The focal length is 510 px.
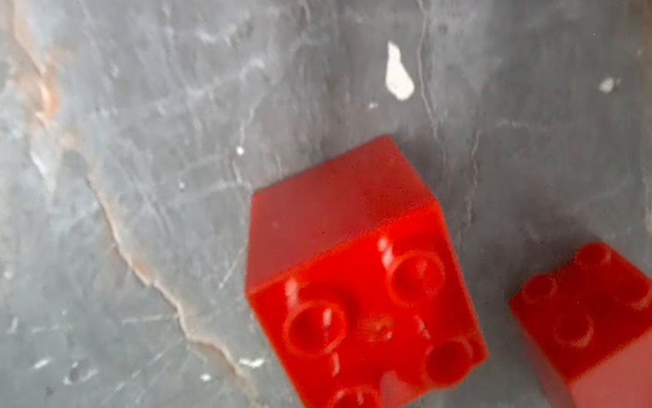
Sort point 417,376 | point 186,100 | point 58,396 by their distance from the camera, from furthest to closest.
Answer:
point 58,396
point 186,100
point 417,376

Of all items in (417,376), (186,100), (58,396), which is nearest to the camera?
(417,376)

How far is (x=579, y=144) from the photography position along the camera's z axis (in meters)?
0.119

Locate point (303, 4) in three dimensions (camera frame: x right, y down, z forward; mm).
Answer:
(-4, -37, 103)

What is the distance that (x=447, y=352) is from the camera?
0.085 metres

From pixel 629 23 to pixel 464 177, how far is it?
0.176 feet

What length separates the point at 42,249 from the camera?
4.57 inches

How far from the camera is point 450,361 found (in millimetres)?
86

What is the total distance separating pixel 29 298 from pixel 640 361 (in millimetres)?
128

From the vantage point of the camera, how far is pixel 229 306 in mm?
125

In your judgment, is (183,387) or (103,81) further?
(183,387)

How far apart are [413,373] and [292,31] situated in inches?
2.55

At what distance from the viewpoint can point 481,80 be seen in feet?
0.365

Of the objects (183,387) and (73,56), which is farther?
(183,387)

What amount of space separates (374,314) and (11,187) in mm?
73

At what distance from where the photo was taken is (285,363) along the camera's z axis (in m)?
0.083

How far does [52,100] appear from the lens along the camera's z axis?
0.106 meters

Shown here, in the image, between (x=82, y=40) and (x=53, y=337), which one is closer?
(x=82, y=40)

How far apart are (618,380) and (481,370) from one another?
4.1cm

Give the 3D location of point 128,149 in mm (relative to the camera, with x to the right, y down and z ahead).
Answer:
(-36, -10, 110)

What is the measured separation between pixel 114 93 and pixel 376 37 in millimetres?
51

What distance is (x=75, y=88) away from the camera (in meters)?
0.105

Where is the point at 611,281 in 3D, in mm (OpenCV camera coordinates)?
(70, 18, 115)
